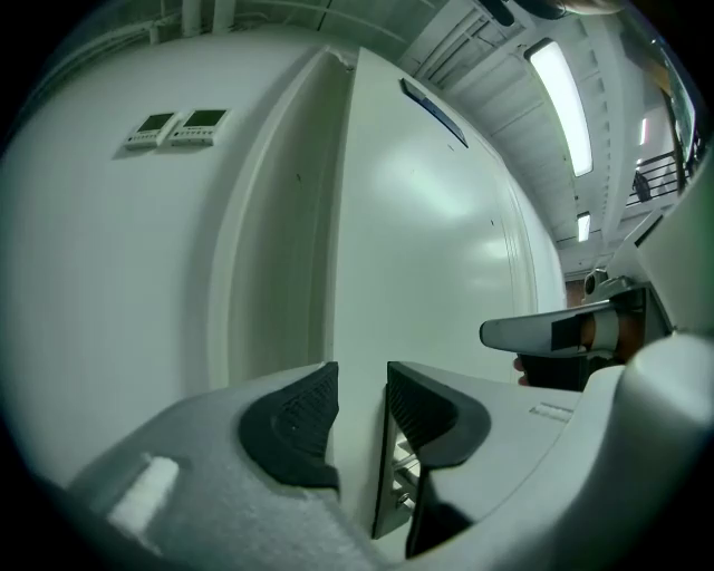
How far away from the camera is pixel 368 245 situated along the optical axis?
0.155 metres

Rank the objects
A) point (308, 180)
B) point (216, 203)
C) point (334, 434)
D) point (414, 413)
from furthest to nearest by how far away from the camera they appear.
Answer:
1. point (308, 180)
2. point (216, 203)
3. point (334, 434)
4. point (414, 413)

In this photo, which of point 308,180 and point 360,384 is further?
point 308,180

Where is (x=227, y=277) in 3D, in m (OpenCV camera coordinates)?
(-0.130, -0.005, 0.141)

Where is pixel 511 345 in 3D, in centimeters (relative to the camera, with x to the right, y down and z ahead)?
(11.5, 4.8, 9.7)

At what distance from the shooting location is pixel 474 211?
0.969 ft

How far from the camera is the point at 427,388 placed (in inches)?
2.60

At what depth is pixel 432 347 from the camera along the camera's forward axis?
182 millimetres

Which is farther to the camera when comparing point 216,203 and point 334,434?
point 216,203

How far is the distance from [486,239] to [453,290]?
204mm

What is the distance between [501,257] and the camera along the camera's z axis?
35.1 centimetres

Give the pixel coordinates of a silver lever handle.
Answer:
(541, 331)

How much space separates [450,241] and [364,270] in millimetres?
156

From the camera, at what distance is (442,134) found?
0.980ft

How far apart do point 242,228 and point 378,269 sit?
14.9 centimetres

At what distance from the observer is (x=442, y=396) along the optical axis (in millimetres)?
57

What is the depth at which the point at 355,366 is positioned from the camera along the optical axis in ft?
0.437
